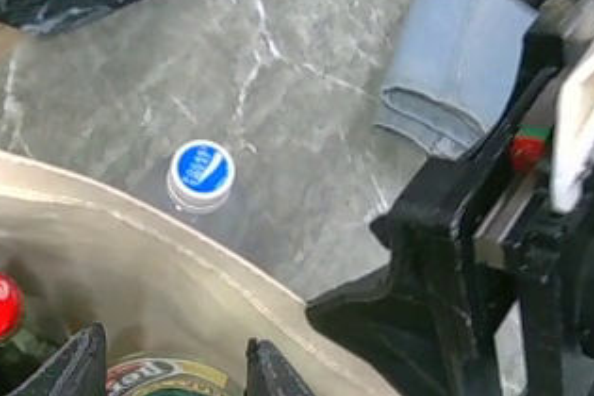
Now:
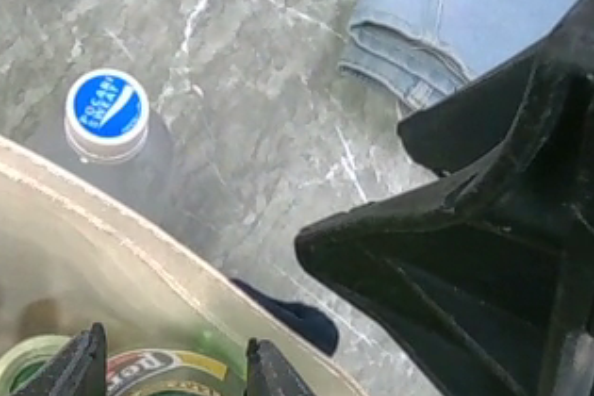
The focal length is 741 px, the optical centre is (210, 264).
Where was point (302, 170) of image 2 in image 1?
[343, 214]
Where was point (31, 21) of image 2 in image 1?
[109, 92]
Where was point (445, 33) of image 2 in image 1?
[465, 95]
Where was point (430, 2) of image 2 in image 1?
[451, 69]
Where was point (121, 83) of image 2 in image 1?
[213, 151]
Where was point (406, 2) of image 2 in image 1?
[430, 70]
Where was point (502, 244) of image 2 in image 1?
moved
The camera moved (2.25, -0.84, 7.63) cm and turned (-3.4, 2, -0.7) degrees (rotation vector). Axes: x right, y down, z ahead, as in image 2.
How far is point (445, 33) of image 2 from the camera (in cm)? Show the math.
In image 1: (465, 95)
Lens distortion: small
Corrected for the turn = (465, 95) rotated by (3.4, -2, 0.7) degrees = (442, 53)
Disparity in y = 53 - 33 = 20 px
Pixels from centre = 53 - 264 = -211 px
Depth = (focal length · move down - pixels from centre · move ahead) / disparity = (741 · (-0.84) - (-211) · 7.63) / 20 = (-622.44 - (-1609.93)) / 20 = 987.49 / 20 = 49.4 cm
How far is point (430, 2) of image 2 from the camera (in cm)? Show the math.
In image 1: (451, 69)
Lens distortion: small
Corrected for the turn = (451, 69) rotated by (3.4, -2, 0.7) degrees = (429, 26)
Disparity in y = 26 - 2 = 24 px
Pixels from centre = 26 - 264 = -238 px
Depth = (focal length · move down - pixels from centre · move ahead) / disparity = (741 · (-0.84) - (-238) · 7.63) / 24 = (-622.44 - (-1815.94)) / 24 = 1193.5 / 24 = 49.7 cm
